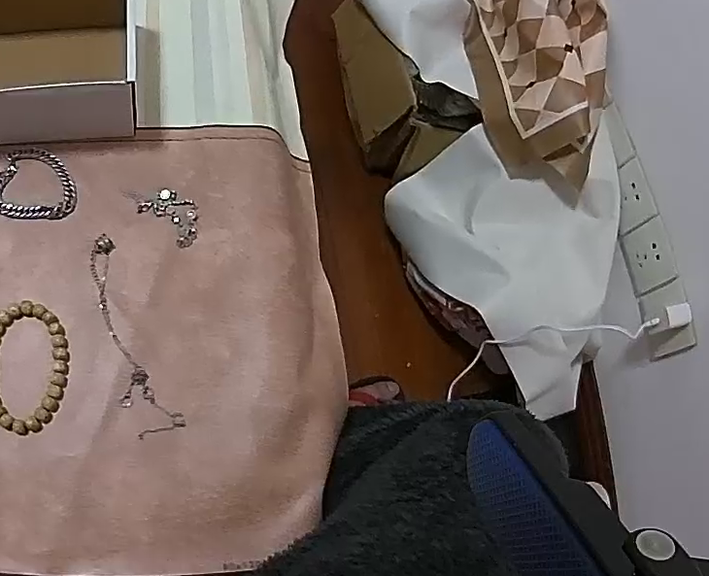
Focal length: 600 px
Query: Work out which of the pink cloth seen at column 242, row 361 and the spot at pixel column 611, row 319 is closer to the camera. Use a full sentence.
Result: Comparing the pink cloth seen at column 242, row 361 with the spot at pixel column 611, row 319, the nearer to the camera is the pink cloth seen at column 242, row 361.
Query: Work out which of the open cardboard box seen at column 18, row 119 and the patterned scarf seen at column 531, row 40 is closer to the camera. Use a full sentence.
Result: Comparing the open cardboard box seen at column 18, row 119 with the patterned scarf seen at column 531, row 40, the nearer to the camera is the open cardboard box.
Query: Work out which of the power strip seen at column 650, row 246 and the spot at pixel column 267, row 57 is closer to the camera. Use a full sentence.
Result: Comparing the power strip seen at column 650, row 246 with the spot at pixel column 267, row 57, the nearer to the camera is the spot at pixel column 267, row 57.
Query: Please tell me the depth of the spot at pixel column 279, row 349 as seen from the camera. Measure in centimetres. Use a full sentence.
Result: Measured from the camera, the spot at pixel column 279, row 349 is 40.5 cm away.
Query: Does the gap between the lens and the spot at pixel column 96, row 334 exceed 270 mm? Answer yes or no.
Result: Yes.
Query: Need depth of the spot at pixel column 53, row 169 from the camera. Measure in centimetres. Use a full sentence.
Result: The spot at pixel column 53, row 169 is at a depth of 39.4 cm.
